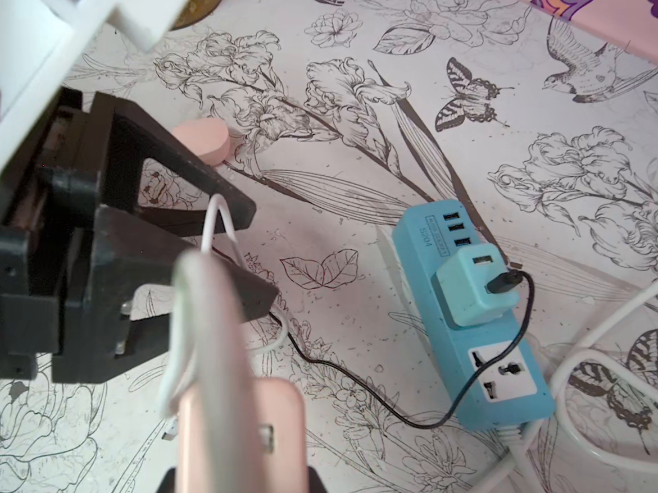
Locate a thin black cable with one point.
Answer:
(427, 426)

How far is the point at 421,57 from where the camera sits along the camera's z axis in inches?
17.89

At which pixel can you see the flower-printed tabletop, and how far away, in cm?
(381,137), 39.9 cm

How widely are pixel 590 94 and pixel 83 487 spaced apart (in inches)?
22.06

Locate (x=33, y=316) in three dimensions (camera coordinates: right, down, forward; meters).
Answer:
(-0.090, 0.020, 0.098)

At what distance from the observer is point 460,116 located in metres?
0.423

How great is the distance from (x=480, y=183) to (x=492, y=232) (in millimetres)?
47

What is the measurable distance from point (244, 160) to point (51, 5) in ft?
0.942

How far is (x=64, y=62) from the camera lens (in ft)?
0.289

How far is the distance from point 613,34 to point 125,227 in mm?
578

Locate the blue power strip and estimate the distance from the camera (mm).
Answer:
(454, 333), 288 mm

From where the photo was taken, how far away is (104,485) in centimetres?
23.1

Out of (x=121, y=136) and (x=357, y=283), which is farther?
(x=357, y=283)

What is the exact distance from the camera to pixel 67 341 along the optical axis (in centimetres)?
10.8

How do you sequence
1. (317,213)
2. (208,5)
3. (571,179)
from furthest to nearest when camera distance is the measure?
1. (208,5)
2. (571,179)
3. (317,213)

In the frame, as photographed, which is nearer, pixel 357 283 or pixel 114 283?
pixel 114 283

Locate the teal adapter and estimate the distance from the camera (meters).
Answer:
(468,289), 0.259 meters

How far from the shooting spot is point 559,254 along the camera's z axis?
36.6 cm

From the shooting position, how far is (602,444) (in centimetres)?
30.3

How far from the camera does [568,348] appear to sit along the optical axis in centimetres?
33.0

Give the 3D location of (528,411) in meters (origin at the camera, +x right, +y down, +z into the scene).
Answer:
(0.122, 0.100, 0.273)
